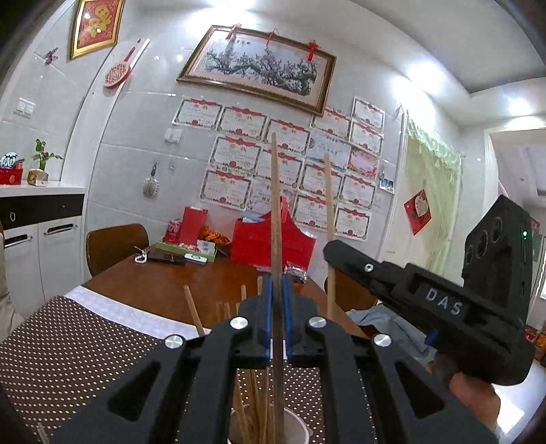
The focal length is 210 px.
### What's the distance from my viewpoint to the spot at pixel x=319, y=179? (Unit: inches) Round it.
about 49 inches

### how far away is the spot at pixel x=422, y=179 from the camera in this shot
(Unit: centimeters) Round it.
about 148 centimeters

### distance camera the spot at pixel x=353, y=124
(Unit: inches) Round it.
about 48 inches

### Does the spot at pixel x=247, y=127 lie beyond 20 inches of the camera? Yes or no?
yes

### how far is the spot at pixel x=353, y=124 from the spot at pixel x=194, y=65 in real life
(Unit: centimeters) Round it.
about 114 centimeters

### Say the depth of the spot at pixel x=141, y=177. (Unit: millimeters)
about 1057 millimeters

